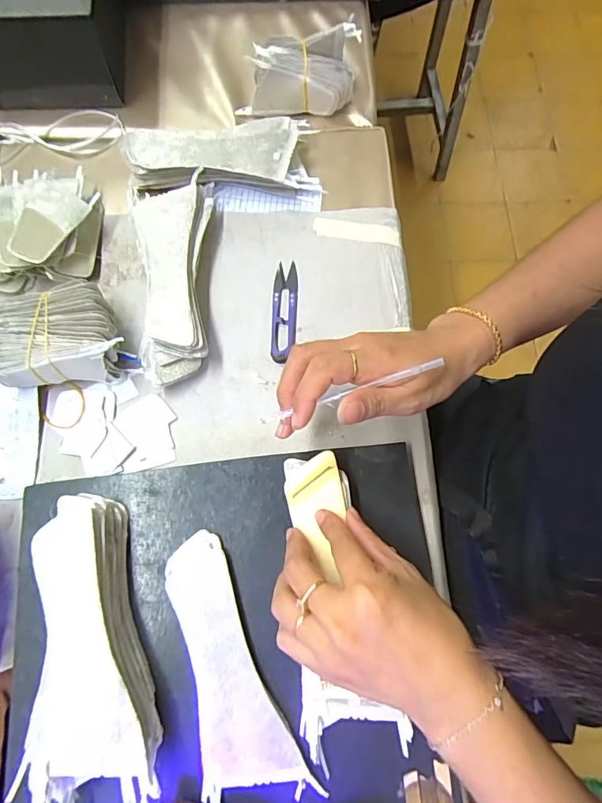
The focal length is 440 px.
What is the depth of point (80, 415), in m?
0.379
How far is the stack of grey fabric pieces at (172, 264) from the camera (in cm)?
40.1
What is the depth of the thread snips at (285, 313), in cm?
41.2
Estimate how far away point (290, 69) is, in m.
0.440
